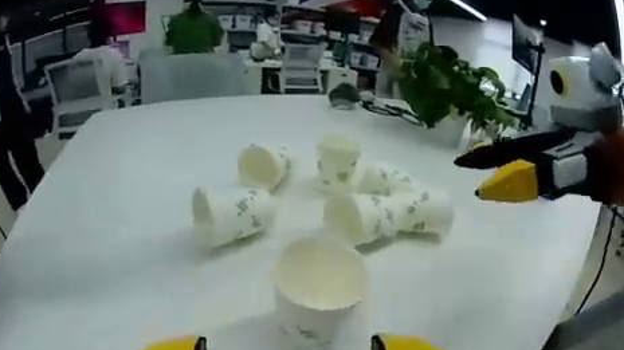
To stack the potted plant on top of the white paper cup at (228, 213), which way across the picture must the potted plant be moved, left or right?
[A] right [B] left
[B]

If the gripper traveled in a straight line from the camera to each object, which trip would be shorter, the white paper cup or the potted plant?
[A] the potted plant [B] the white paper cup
[B]

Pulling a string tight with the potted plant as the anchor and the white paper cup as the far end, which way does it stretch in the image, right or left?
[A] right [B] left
[B]

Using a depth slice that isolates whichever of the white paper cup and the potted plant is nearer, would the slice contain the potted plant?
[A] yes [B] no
[B]

